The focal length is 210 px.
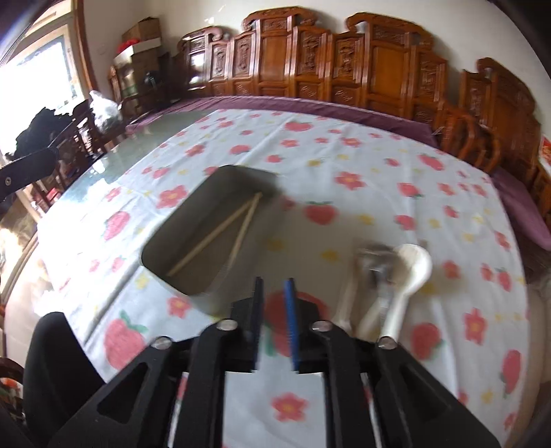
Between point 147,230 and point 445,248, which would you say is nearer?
point 445,248

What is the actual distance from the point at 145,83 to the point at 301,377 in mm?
2109

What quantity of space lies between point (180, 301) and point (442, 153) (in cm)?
74.4

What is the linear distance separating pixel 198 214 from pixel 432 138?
106.8 cm

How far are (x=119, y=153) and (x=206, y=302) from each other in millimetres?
750

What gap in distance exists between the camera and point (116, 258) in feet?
0.954

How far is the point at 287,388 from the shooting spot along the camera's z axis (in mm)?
173

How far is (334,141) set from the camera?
47.9 centimetres

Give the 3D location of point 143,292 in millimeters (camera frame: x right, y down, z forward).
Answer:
(-185, 85, 251)

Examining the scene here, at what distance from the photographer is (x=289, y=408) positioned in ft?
0.517

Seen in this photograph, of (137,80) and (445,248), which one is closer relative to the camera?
(445,248)

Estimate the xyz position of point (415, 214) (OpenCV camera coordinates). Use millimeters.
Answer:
(246, -31, 309)

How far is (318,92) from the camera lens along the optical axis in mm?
1060

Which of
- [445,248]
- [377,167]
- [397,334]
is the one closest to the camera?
[397,334]

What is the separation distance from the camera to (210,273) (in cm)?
26.7

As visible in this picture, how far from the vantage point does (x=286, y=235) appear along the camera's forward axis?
301mm

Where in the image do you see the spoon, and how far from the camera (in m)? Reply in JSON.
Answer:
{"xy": [410, 272], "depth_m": 0.233}

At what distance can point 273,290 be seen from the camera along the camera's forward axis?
0.248m
